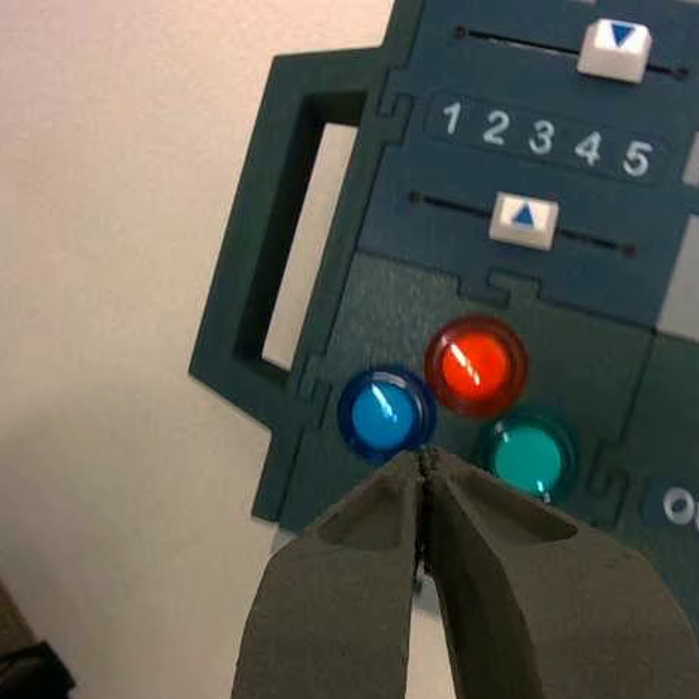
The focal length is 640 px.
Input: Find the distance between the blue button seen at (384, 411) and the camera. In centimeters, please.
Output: 20.4 cm
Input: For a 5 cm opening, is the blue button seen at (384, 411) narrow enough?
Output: yep
